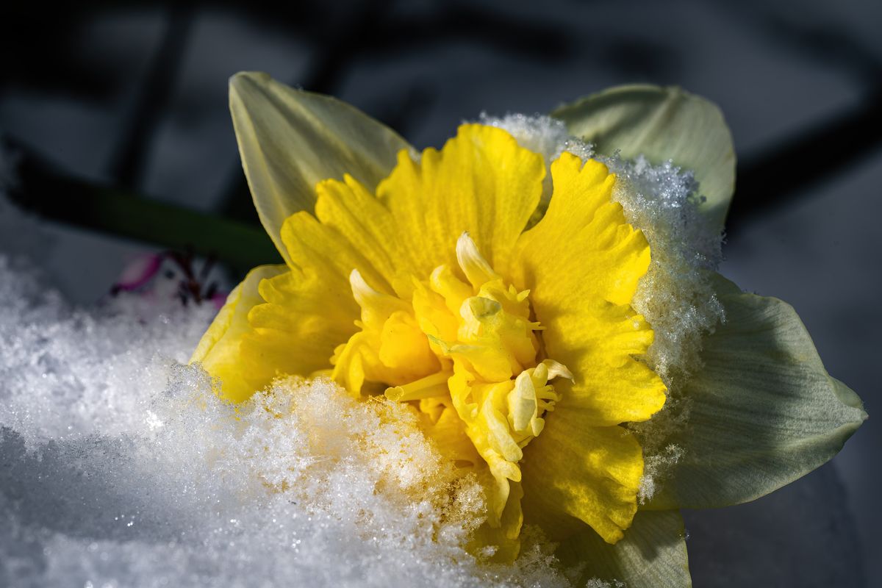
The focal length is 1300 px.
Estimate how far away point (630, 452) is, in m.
0.13
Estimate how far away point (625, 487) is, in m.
0.13
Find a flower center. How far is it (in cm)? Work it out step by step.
Position in the image: (458, 358)
Endpoints: (352, 273), (542, 427)
Size in pixels = √((542 - 352)² + (427 - 273)²) = 245 px
True size ≈ 2.4 cm
Distance = focal length × true size / size in pixels = 1300 × 2.4 / 245 = 12.7 cm
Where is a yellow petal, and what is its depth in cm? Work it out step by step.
Position in the image: (591, 296)
Endpoints: (564, 153), (614, 423)
Size in pixels = √((614 - 564)² + (423 - 153)²) = 275 px
True size ≈ 2.7 cm
Distance = focal length × true size / size in pixels = 1300 × 2.7 / 275 = 12.8 cm
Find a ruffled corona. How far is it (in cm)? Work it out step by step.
Position in the image: (469, 325)
Endpoints: (286, 223), (649, 417)
Size in pixels = √((649 - 286)² + (417 - 223)²) = 412 px
True size ≈ 4.2 cm
Distance = focal length × true size / size in pixels = 1300 × 4.2 / 412 = 13.3 cm
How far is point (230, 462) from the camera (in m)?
0.13
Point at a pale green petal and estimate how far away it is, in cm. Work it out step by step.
Position in the image: (755, 407)
Endpoints: (715, 506), (794, 312)
Size in pixels = √((794 - 715)² + (506 - 312)²) = 209 px
True size ≈ 2.1 cm
Distance = focal length × true size / size in pixels = 1300 × 2.1 / 209 = 13.1 cm
